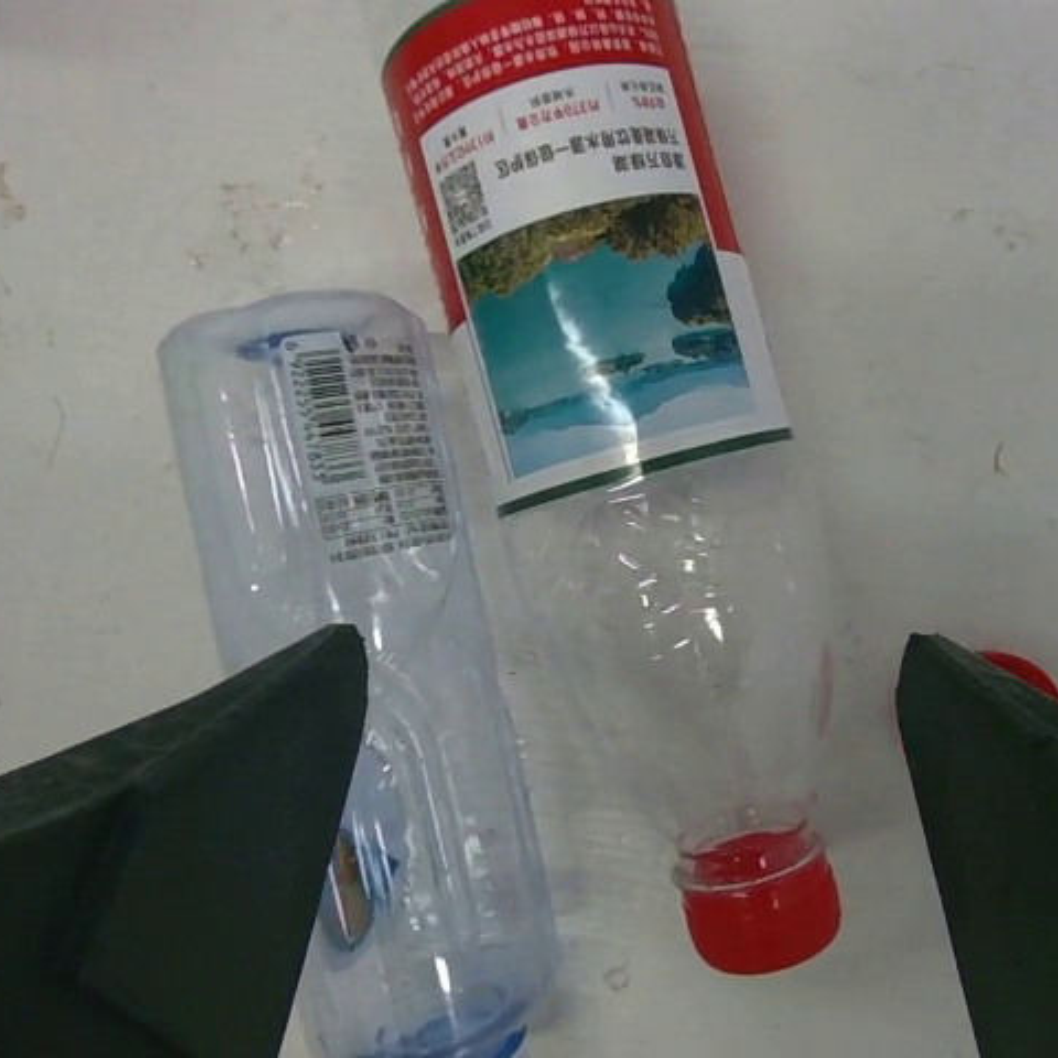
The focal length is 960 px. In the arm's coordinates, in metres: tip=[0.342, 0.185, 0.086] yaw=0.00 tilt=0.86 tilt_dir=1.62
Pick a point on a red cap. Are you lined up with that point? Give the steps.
Red cap: at (757, 882)
Where the gripper would land if lowered straight down: (645, 619)
Offset right in the image: about 0.021 m
Offset up in the image: about -0.052 m
Image right, in the arm's axes = (cos(yaw), sin(yaw)) = (cos(0.00), sin(0.00)) = (1.000, 0.000)
Image up, in the arm's axes = (-sin(yaw), cos(yaw)) = (0.000, 1.000)
Move = offset right * image right + offset up * image up = 0.021 * (1.000, 0.000) + (-0.052) * (0.000, 1.000) = (0.021, -0.052) m
Goal = tip + move = (0.342, 0.185) + (0.021, -0.052) = (0.363, 0.133) m
Distance to move = sqrt(0.021^2 + (-0.052)^2) = 0.056 m
Lined up (within 0.02 m)? 0.056 >= 0.02, so no
